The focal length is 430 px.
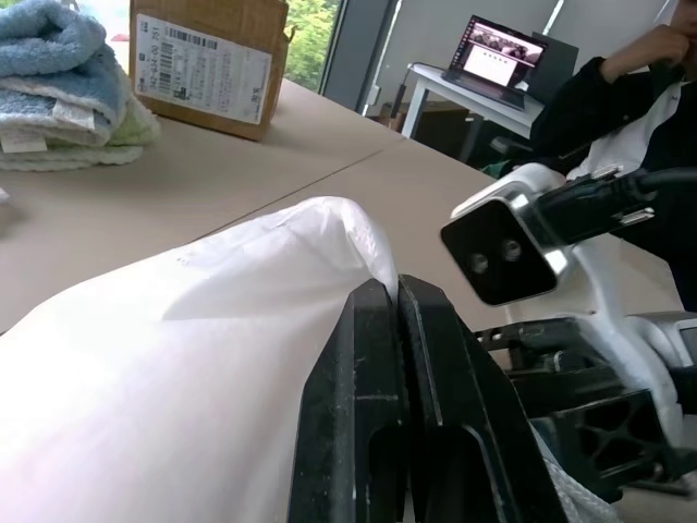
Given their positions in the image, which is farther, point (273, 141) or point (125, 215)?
point (273, 141)

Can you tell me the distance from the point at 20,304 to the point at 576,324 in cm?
22.4

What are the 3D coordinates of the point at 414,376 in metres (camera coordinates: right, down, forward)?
(0.010, 0.018, 0.066)

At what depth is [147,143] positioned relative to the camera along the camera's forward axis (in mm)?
356

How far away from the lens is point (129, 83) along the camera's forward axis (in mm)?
334

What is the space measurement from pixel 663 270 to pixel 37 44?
661 millimetres

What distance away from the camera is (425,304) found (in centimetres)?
7.8

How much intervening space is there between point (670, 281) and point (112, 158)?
23.51 inches

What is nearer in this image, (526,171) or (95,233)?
(526,171)

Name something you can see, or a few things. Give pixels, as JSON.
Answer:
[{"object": "bag", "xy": [163, 359]}, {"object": "seated person", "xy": [631, 76]}]

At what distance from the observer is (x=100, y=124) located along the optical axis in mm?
287

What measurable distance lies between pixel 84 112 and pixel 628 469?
0.339 metres

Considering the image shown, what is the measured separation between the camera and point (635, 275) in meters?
0.483

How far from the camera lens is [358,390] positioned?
0.202ft

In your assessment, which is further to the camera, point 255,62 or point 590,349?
point 255,62

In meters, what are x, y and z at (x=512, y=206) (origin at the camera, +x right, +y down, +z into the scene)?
(0.055, -0.019, 0.145)

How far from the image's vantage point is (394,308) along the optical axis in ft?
0.274

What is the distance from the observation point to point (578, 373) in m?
0.126
